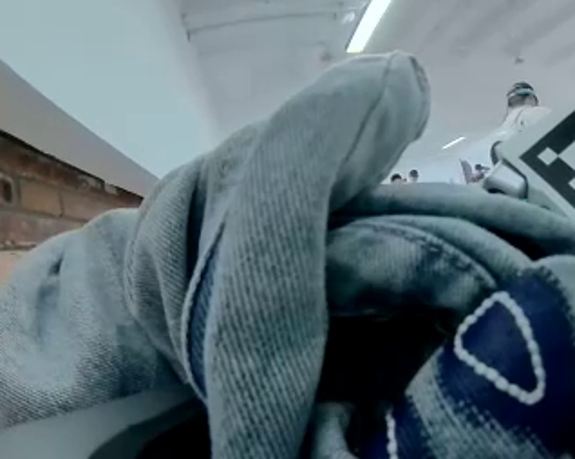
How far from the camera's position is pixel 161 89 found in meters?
0.977

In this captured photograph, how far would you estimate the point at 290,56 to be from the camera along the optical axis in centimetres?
282.1

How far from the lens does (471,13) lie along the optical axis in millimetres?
2515

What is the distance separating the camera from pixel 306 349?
66 millimetres

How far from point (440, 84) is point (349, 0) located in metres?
2.509

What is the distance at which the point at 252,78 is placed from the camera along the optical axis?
304.5 centimetres

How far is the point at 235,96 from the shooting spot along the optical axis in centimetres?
327.6

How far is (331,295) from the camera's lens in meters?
0.081

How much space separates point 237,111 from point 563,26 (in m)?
4.764

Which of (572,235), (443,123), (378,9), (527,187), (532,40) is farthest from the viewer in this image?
(443,123)

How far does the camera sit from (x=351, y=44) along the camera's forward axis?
8.286 feet

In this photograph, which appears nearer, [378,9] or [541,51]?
[378,9]

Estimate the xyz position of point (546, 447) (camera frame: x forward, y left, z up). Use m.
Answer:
(0.030, -0.051, -0.049)

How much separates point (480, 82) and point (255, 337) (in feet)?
16.084

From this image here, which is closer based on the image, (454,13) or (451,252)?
(451,252)

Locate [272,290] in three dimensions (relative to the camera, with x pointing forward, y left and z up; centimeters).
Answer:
(6.7, 0.4, -1.4)

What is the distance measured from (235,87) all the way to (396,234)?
3.499m

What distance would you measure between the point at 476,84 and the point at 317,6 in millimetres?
3032

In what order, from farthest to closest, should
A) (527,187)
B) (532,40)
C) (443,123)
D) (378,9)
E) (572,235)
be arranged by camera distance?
(443,123), (532,40), (378,9), (527,187), (572,235)

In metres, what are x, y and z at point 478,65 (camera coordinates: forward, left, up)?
(3.097, -2.623, 2.615)

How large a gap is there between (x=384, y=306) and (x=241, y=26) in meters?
2.518

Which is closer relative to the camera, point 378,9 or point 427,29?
point 378,9

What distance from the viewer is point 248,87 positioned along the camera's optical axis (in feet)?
10.457
